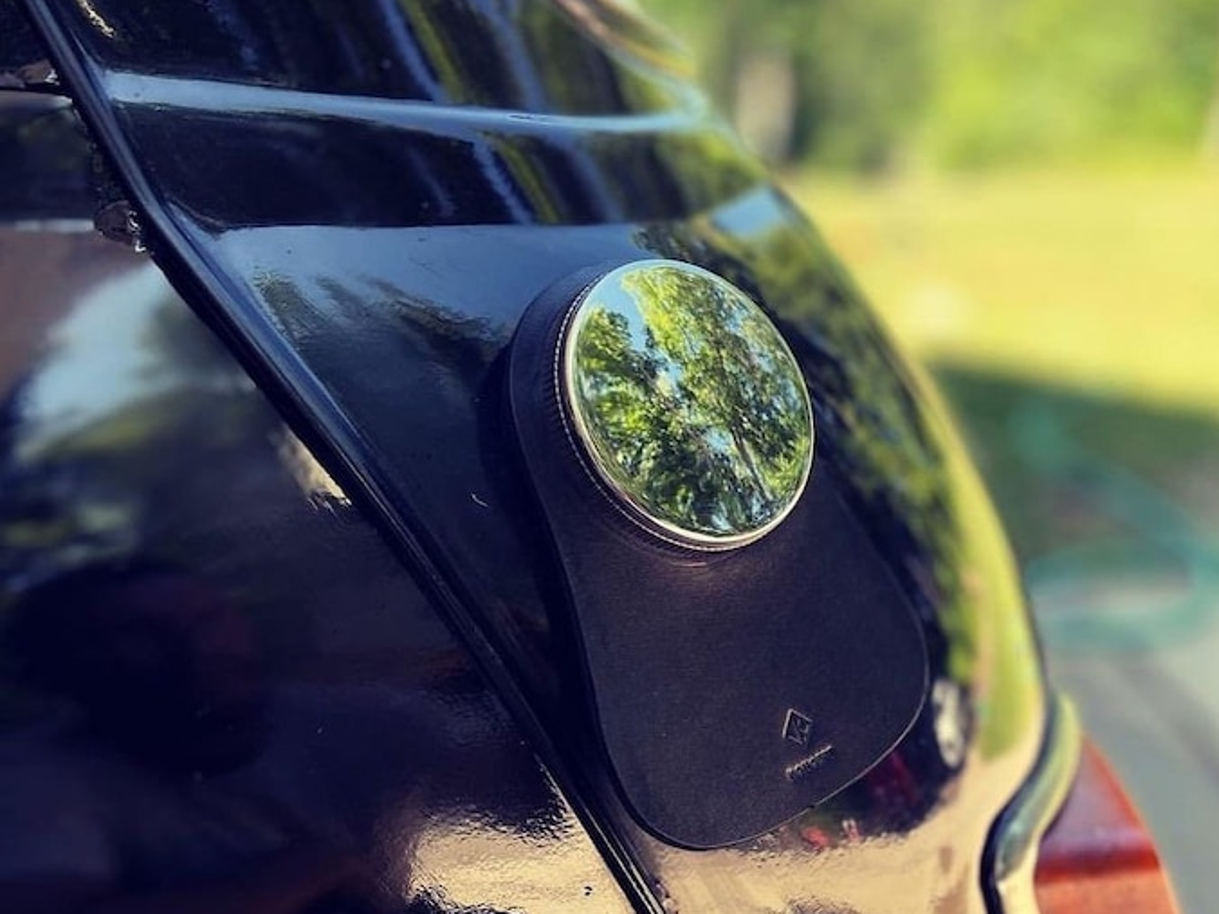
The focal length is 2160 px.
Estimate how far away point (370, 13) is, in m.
0.607
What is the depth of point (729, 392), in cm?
56.6
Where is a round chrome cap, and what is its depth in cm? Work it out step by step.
Pixel: (687, 402)
Edges: (608, 273), (763, 532)
Size in the image = sqrt((763 - 608)^2 + (532 - 273)^2) = 302 px
Real size ≈ 7.8 cm
Distance = focal length * real size / size in the image = 2160 * 7.8 / 302 = 55.8 cm
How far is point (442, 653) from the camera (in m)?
0.557
